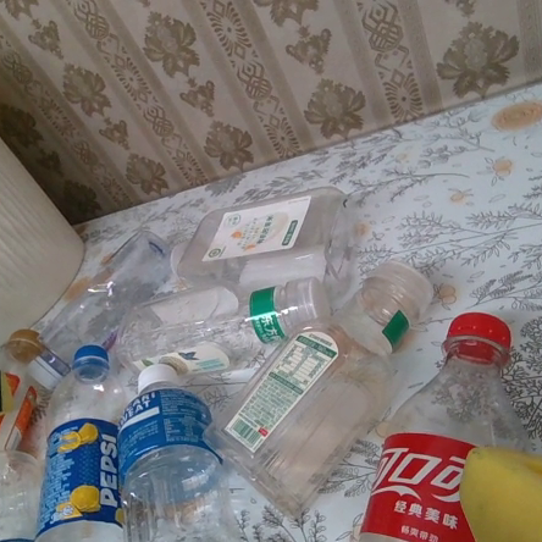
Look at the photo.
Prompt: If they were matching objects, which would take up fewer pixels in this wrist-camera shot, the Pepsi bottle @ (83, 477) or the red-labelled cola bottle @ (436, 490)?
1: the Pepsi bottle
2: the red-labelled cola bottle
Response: 1: the Pepsi bottle

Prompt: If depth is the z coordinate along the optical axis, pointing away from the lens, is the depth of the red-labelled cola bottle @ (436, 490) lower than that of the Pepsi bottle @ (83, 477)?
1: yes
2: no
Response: 1: yes

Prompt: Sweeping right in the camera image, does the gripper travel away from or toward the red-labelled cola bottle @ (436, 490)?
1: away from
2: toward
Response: 2: toward

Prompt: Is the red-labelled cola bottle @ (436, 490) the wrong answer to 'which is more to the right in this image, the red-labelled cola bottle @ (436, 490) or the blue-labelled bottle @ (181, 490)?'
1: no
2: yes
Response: 1: no

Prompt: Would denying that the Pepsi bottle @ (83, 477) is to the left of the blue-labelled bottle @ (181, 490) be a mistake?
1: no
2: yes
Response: 2: yes

